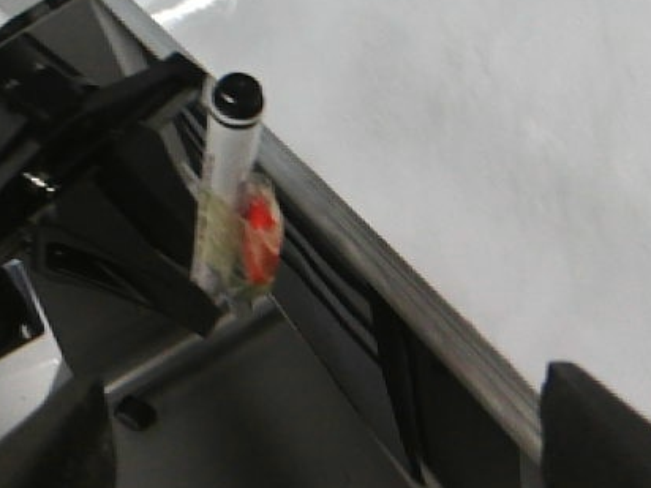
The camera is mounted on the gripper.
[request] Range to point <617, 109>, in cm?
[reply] About 28.6 centimeters.
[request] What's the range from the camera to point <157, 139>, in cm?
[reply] Somewhere near 29.9 centimeters.
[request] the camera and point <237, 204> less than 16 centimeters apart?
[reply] No.
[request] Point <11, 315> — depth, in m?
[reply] Point <11, 315> sits about 0.513 meters away.
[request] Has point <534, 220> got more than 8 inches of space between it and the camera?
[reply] Yes.
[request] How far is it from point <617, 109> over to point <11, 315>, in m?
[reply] That's roughly 0.399 meters.
